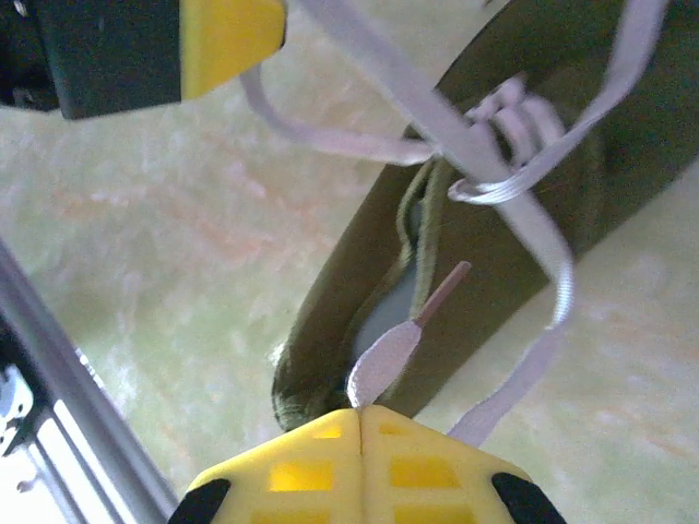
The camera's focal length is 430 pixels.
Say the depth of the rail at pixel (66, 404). 329 millimetres
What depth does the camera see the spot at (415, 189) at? 155 millimetres
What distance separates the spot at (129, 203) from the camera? 315 millimetres
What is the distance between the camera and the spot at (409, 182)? 179 millimetres
